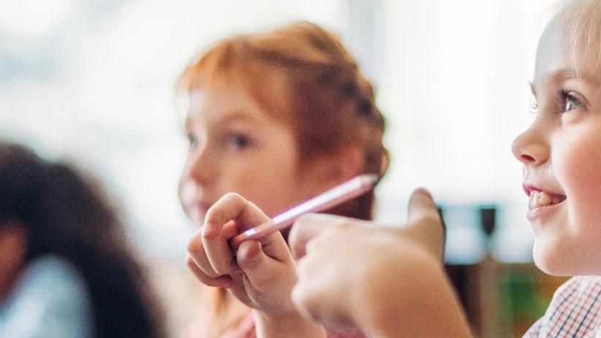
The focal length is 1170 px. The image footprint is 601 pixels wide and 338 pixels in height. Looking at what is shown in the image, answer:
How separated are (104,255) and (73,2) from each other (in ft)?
7.05

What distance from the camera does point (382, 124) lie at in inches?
57.2

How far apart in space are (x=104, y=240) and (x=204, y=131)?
111cm

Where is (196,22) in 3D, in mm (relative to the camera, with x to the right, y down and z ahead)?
(-392, -553, 4474)

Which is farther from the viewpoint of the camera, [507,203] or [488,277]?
[507,203]

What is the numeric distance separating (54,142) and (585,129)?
11.8 feet

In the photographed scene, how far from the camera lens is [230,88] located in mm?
1376

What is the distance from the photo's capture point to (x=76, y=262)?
2.40 m

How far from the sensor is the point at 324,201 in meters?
0.82

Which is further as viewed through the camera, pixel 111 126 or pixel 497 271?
pixel 111 126

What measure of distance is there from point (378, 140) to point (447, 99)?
325cm

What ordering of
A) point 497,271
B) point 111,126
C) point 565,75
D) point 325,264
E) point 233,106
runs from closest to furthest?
point 325,264
point 565,75
point 233,106
point 497,271
point 111,126

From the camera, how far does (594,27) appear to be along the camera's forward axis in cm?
88

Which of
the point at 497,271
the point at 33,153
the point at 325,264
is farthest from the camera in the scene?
the point at 497,271

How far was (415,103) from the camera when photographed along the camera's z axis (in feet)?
15.1

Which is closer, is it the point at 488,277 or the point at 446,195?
the point at 488,277

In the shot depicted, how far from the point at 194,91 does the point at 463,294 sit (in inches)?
79.7

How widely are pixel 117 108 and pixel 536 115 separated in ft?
11.9

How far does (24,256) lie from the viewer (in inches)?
95.4

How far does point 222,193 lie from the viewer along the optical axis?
1.34m

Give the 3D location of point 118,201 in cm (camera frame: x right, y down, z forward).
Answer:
(-39, 7, 256)

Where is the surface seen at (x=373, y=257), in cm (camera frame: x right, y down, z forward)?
(4, 5, 66)

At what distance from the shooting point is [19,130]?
4.20m
